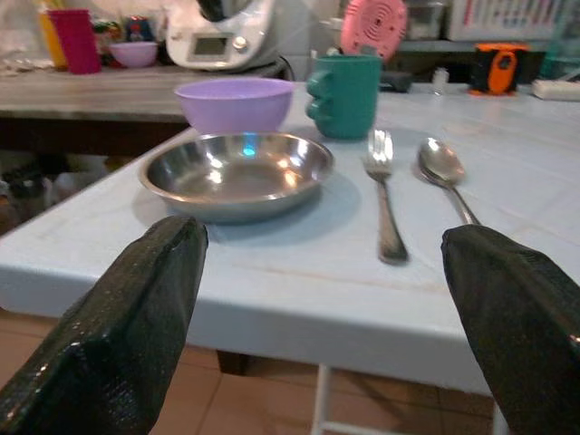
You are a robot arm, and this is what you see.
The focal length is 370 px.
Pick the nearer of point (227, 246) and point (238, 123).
Point (227, 246)
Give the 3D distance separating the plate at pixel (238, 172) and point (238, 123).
7.7 cm
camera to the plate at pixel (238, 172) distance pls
34.1 cm
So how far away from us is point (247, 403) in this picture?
89.0 cm
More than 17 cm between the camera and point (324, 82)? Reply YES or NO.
YES
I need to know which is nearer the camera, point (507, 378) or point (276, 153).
Point (507, 378)
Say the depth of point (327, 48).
113.8 cm
